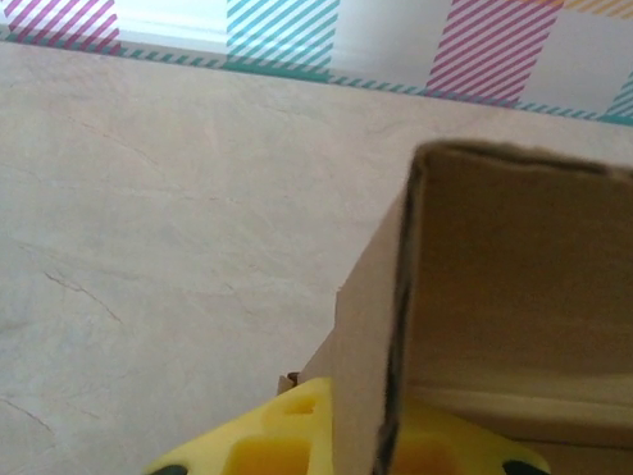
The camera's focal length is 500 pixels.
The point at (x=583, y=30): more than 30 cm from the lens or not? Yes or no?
Yes.
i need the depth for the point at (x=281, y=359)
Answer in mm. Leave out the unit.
246
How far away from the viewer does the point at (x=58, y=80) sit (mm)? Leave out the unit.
366
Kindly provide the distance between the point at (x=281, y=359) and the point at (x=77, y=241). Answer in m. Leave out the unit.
0.129
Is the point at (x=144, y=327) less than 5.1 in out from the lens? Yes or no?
No.
